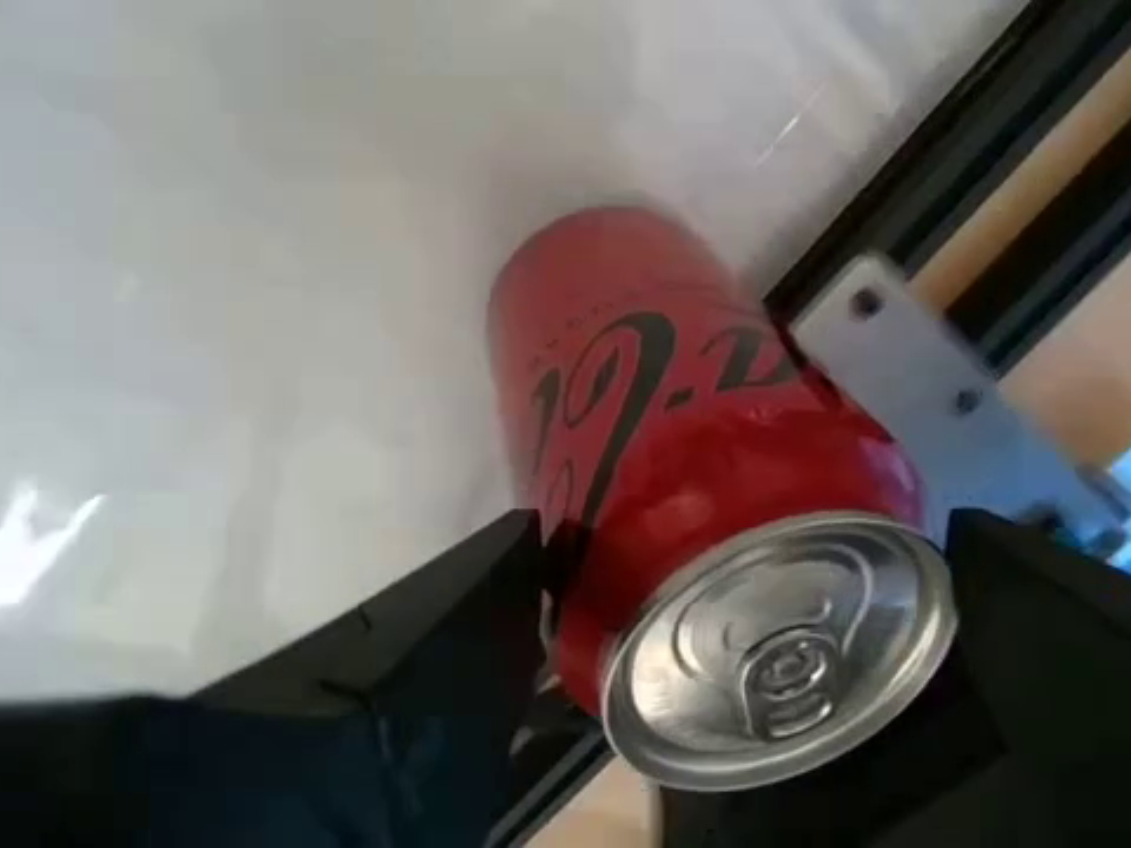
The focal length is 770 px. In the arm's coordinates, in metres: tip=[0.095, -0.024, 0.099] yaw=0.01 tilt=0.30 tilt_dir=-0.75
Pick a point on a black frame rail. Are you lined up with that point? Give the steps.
Black frame rail: pixel (924, 196)
Spot straight below the gripper: (625, 269)
Error right in the image: about 0.081 m
Error up in the image: about 0.017 m
Image right, in the arm's axes = (cos(yaw), sin(yaw)) = (cos(0.01), sin(0.01)) = (1.000, 0.010)
Image up, in the arm's axes = (-sin(yaw), cos(yaw)) = (-0.010, 1.000)
Move = error right * image right + error up * image up = 0.081 * (1.000, 0.010) + 0.017 * (-0.010, 1.000) = (0.081, 0.018) m
Target = tip + move = (0.095, -0.024) + (0.081, 0.018) = (0.176, -0.006) m
Length of the move = sqrt(0.081^2 + 0.018^2) = 0.083 m
Lined up (within 0.02 m)? 0.083 >= 0.02, so no
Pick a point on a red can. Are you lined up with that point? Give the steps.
Red can: pixel (679, 474)
Spot straight below the gripper: (625, 269)
Error right in the image: about -0.011 m, ignoring height (the point only appears right of the landing spot because of the viewpoint)
Error up in the image: about 0.018 m, ignoring height (the point only appears below the landing spot because of the viewpoint)
Image right, in the arm's axes = (cos(yaw), sin(yaw)) = (cos(0.01), sin(0.01)) = (1.000, 0.010)
Image up, in the arm's axes = (-sin(yaw), cos(yaw)) = (-0.010, 1.000)
Move = error right * image right + error up * image up = -0.011 * (1.000, 0.010) + 0.018 * (-0.010, 1.000) = (-0.011, 0.018) m
Target = tip + move = (0.095, -0.024) + (-0.011, 0.018) = (0.084, -0.006) m
Length of the move = sqrt((-0.011)^2 + 0.018^2) = 0.021 m
Lined up (within 0.02 m)? 0.021 >= 0.02, so no
